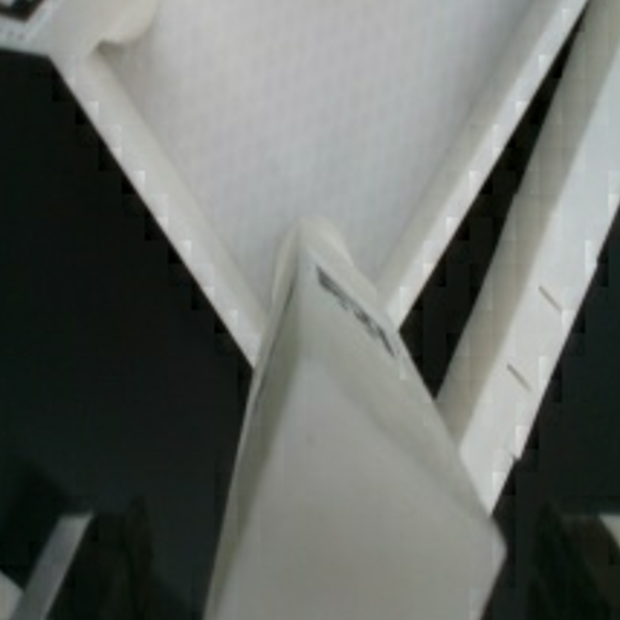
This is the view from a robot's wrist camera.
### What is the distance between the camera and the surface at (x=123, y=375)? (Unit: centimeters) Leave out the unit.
19.9

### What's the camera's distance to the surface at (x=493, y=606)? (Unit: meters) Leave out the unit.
0.224

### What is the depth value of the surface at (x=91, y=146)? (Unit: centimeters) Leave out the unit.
18.6

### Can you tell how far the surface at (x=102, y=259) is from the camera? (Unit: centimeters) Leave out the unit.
19.2

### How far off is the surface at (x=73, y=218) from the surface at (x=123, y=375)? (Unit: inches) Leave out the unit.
1.6

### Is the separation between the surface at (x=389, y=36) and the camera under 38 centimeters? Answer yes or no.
yes

